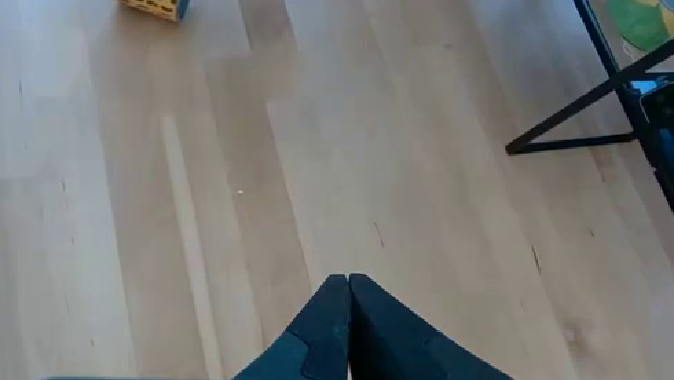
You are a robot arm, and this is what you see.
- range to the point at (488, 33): 55.9 centimeters
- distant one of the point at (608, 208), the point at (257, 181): the point at (608, 208)
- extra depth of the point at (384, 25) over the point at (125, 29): 11.3 centimeters
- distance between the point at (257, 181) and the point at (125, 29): 18.0 centimeters
